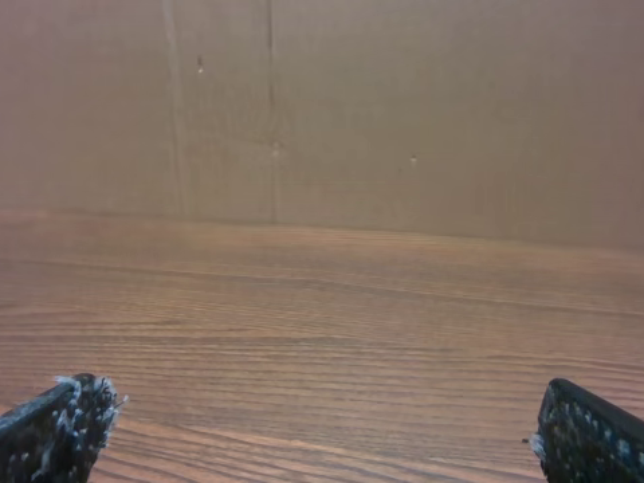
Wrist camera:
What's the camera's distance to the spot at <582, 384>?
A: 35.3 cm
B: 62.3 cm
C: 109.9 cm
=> A
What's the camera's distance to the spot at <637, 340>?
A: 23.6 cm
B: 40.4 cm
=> B
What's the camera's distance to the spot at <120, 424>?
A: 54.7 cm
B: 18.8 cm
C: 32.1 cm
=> C
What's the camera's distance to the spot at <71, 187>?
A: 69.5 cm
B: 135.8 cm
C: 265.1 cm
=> A
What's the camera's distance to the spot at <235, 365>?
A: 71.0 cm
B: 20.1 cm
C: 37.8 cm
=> C
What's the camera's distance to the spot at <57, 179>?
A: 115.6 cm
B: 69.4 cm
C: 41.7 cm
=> B
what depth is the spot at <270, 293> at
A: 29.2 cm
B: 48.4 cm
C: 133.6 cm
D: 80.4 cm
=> B
